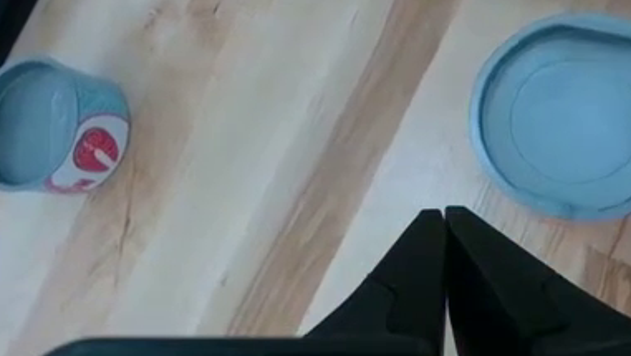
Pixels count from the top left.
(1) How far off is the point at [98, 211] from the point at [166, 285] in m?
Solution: 0.055 meters
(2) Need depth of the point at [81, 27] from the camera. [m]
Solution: 0.307 meters
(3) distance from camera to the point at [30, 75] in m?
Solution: 0.274 meters
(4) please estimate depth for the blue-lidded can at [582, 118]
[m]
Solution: 0.158 meters
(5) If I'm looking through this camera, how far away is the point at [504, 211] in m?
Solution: 0.211 meters
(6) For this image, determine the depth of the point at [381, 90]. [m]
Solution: 0.236 meters
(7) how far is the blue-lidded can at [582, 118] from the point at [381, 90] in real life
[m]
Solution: 0.097 meters
